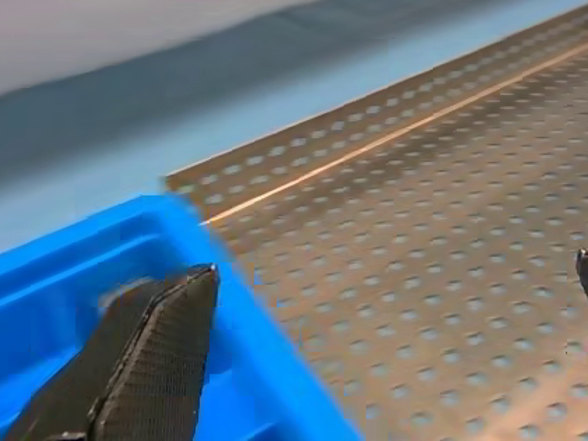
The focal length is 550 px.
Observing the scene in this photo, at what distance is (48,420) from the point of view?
0.065 meters

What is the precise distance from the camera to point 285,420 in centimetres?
17.3

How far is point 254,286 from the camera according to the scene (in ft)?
0.985

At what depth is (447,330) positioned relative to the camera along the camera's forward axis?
0.261 metres

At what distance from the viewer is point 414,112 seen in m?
0.389

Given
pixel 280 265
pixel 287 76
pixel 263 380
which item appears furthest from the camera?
pixel 287 76

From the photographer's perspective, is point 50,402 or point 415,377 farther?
point 415,377

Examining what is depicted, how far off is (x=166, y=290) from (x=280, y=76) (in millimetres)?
431

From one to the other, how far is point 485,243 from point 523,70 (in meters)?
0.200

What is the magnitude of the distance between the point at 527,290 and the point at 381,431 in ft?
0.346

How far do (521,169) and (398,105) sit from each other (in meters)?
0.095

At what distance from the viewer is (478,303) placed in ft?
0.888

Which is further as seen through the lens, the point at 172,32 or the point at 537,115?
the point at 172,32

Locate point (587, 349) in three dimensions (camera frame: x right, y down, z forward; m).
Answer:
(0.133, 0.059, 0.239)

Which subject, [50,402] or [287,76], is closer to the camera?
[50,402]

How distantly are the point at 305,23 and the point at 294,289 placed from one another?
0.377m

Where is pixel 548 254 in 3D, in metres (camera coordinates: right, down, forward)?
(0.138, 0.019, 0.286)

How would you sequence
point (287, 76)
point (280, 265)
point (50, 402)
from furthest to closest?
point (287, 76) > point (280, 265) > point (50, 402)

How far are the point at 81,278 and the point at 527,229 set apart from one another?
0.766ft

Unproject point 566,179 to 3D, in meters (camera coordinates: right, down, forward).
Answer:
(0.172, -0.025, 0.330)

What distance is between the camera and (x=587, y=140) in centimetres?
35.6

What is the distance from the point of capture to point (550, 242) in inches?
11.52

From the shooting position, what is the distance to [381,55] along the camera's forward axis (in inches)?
19.83
